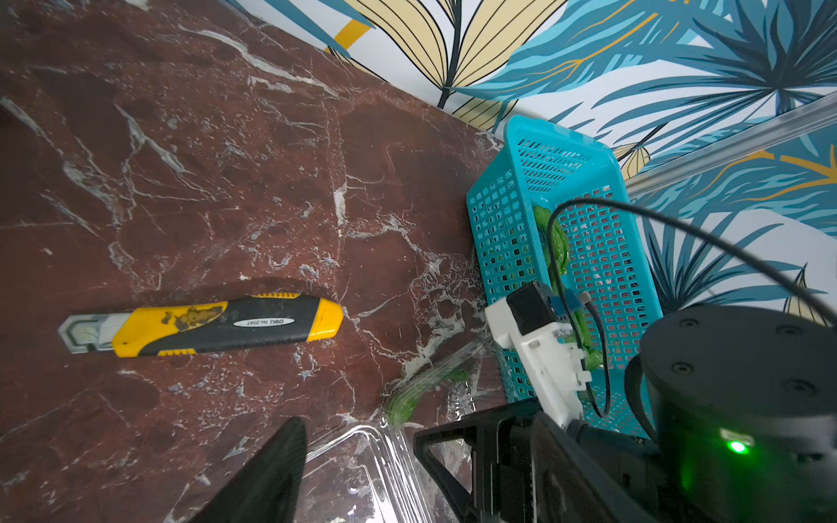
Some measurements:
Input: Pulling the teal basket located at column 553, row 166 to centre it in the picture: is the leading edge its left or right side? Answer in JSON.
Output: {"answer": "left"}
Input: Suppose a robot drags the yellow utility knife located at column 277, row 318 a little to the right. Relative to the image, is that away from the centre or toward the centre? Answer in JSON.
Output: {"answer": "toward the centre"}
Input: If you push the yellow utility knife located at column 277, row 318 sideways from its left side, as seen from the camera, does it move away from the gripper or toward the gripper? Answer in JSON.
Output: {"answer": "toward the gripper"}
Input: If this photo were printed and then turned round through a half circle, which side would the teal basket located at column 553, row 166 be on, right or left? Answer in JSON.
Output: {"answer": "left"}
